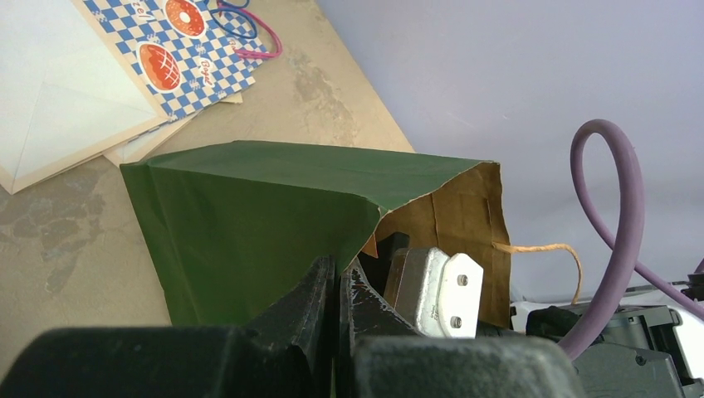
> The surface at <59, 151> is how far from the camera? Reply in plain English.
12.5 inches or so.
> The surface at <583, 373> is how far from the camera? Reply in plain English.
6.5 inches or so.
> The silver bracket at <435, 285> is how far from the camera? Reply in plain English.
6.4 inches or so.
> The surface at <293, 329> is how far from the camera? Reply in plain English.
2.9 inches or so.
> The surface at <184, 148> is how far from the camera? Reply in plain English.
15.9 inches or so.
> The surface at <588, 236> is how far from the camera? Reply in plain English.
27.3 inches or so.
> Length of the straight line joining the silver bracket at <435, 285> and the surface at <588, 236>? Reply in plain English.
roughly 26.7 inches
